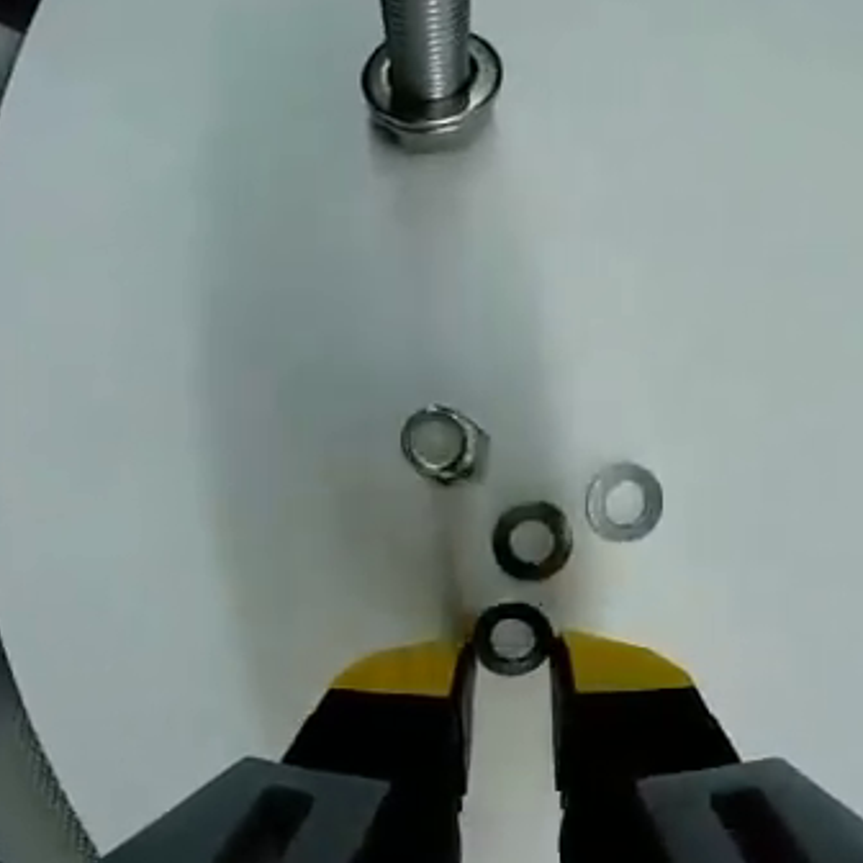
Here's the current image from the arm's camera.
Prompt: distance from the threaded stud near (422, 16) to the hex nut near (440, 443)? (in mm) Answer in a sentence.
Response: As the crow flies, the threaded stud near (422, 16) to the hex nut near (440, 443) is 99 millimeters.

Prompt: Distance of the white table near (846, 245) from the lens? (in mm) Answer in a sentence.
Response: The white table near (846, 245) appears at a camera distance of 145 millimeters.

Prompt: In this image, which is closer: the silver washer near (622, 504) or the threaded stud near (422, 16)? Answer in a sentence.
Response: Looking at the silver washer near (622, 504) and the threaded stud near (422, 16), what sits nearer the lens is the threaded stud.

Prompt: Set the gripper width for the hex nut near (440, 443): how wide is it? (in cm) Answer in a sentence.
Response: Side to side, the width of the hex nut near (440, 443) is about 2.2 centimeters.

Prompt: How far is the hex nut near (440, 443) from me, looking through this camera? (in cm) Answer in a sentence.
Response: Along the camera's viewing axis, the hex nut near (440, 443) is 13.3 centimeters out.

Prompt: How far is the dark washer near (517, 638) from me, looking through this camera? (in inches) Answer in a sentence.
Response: In camera coordinates, the dark washer near (517, 638) has a depth of 4.9 inches.

